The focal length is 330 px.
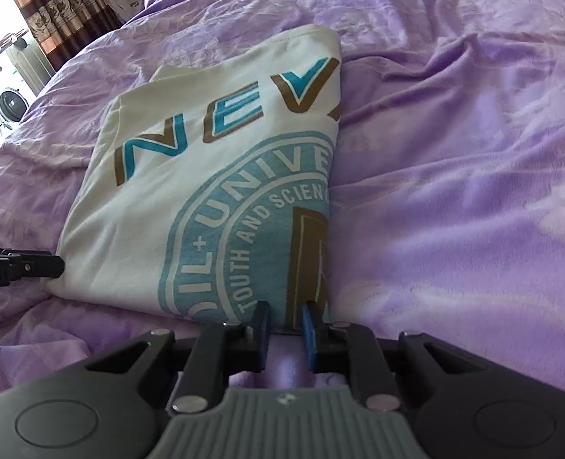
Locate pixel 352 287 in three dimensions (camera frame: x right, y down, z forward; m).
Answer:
(0.034, 0.028, 0.154)

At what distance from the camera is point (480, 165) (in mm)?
154

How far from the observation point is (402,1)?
370 mm

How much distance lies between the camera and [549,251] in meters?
0.097

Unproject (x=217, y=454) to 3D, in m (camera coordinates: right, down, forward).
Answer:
(-0.010, 0.036, 0.042)

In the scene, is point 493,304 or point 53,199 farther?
point 53,199

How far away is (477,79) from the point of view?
8.68 inches

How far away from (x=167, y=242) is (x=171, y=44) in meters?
0.455

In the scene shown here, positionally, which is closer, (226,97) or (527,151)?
(527,151)

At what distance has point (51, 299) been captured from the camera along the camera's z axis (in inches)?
8.78

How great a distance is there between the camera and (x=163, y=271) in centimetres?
17.4

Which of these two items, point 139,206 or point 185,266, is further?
point 139,206

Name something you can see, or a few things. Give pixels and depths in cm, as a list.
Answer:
- shirt (213, 183): 19.2 cm

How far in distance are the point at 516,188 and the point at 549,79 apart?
0.508ft

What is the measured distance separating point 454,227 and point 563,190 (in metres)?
0.061

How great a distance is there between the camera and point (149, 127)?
0.293 metres

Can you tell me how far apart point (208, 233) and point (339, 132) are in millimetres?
133

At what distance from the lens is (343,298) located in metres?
0.154
